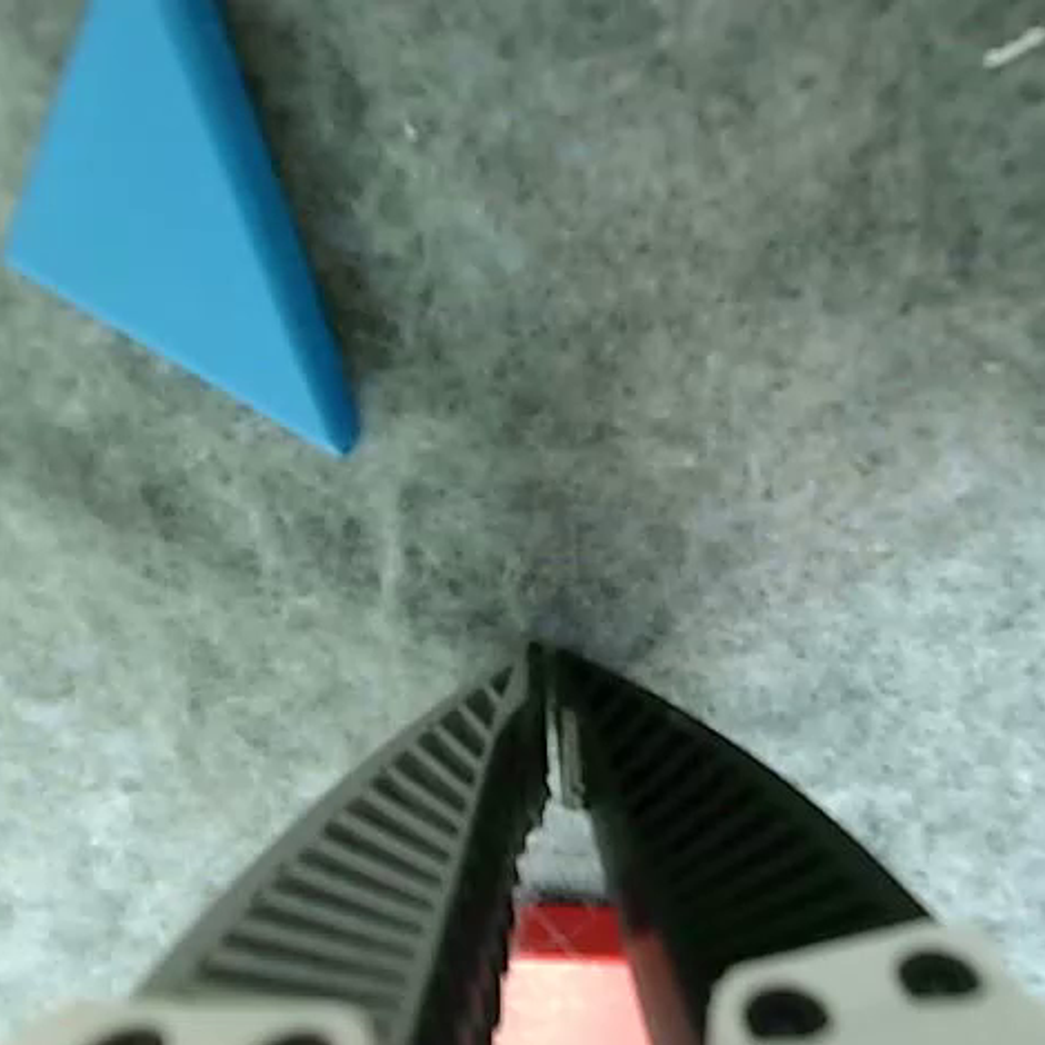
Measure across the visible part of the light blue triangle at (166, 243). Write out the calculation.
Real size ≈ 2.3 cm
Endpoints: (43, 286), (285, 203)
Size in pixels = sqrt((285 - 43)^2 + (286 - 203)^2) = 256 px
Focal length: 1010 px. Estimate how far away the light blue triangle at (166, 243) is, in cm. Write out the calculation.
Depth = focal length * real size / size in pixels = 1010 * 2.3 / 256 = 9.1 cm
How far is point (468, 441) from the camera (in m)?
0.105
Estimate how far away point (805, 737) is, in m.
0.118
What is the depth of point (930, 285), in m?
0.094
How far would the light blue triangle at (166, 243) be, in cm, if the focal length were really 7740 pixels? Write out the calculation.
Depth = focal length * real size / size in pixels = 7740 * 2.3 / 256 = 69.5 cm
